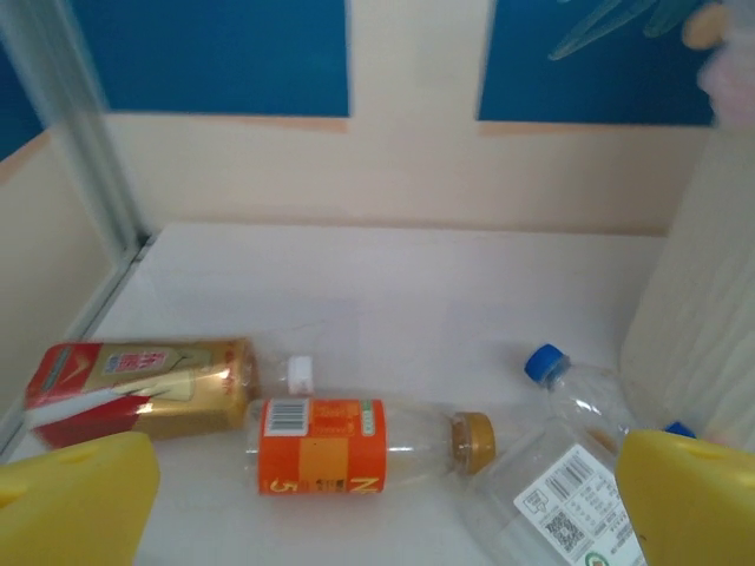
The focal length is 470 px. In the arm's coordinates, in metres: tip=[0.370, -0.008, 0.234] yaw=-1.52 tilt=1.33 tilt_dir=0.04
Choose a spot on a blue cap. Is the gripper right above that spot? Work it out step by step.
Blue cap: at (546, 356)
Going straight down, the gripper lands: below the image
Offset right in the image ~ 0.124 m
Offset up in the image ~ 0.178 m
Image right, in the arm's axes = (cos(yaw), sin(yaw)) = (cos(-1.52), sin(-1.52)) = (0.051, -0.999)
Image up, in the arm's axes = (-sin(yaw), cos(yaw)) = (0.999, 0.051)
Move = offset right * image right + offset up * image up = 0.124 * (0.051, -0.999) + 0.178 * (0.999, 0.051) = (0.184, -0.115) m
New position = tip + move = (0.370, -0.008) + (0.184, -0.115) = (0.554, -0.123) m
Distance to move = sqrt(0.184**2 + (-0.115)**2) = 0.217 m
Lined up (within 0.02 m)? 0.217 >= 0.02, so no
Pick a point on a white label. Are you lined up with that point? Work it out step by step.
White label: at (572, 506)
Going straight down, the gripper lands: below the image
Offset right in the image ~ 0.107 m
Offset up in the image ~ 0.067 m
Image right, in the arm's axes = (cos(yaw), sin(yaw)) = (cos(-1.52), sin(-1.52)) = (0.051, -0.999)
Image up, in the arm's axes = (-sin(yaw), cos(yaw)) = (0.999, 0.051)
Move = offset right * image right + offset up * image up = 0.107 * (0.051, -0.999) + 0.067 * (0.999, 0.051) = (0.072, -0.103) m
New position = tip + move = (0.370, -0.008) + (0.072, -0.103) = (0.442, -0.111) m
Distance to move = sqrt(0.072**2 + (-0.103)**2) = 0.126 m
Lined up (within 0.02 m)? 0.126 >= 0.02, so no
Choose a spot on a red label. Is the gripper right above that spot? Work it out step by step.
Red label: at (321, 445)
Going straight down, the gripper lands: below the image
Offset right in the image ~ -0.033 m
Offset up in the image ~ 0.099 m
Image right, in the arm's axes = (cos(yaw), sin(yaw)) = (cos(-1.52), sin(-1.52)) = (0.051, -0.999)
Image up, in the arm's axes = (-sin(yaw), cos(yaw)) = (0.999, 0.051)
Move = offset right * image right + offset up * image up = -0.033 * (0.051, -0.999) + 0.099 * (0.999, 0.051) = (0.097, 0.038) m
New position = tip + move = (0.370, -0.008) + (0.097, 0.038) = (0.467, 0.030) m
Distance to move = sqrt(0.097**2 + 0.038**2) = 0.104 m
Lined up (within 0.02 m)? 0.104 >= 0.02, so no
